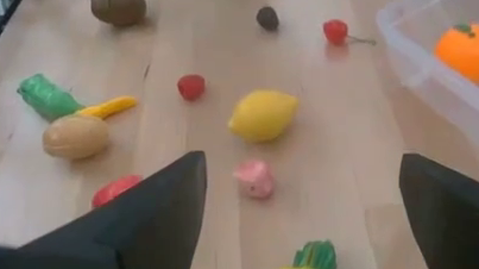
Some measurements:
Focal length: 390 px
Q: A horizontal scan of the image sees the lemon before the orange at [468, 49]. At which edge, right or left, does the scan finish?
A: right
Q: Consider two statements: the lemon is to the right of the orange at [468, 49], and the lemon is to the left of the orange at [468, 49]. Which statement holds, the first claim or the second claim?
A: the second claim
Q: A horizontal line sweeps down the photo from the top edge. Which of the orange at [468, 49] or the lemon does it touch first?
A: the orange
